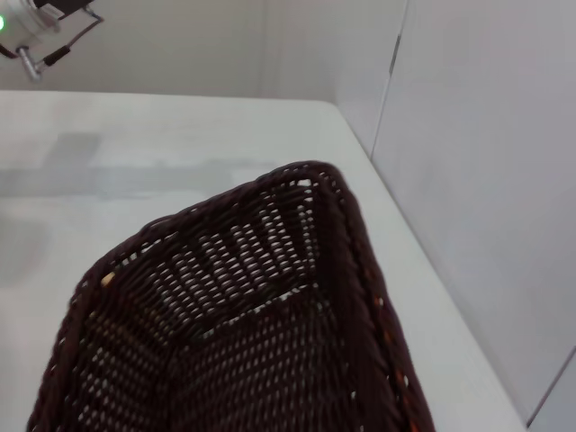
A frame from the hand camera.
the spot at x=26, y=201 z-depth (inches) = 22.0
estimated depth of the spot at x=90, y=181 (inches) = 23.7
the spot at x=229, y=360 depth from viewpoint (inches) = 16.4
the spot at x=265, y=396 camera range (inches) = 15.3
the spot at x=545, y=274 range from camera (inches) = 15.1
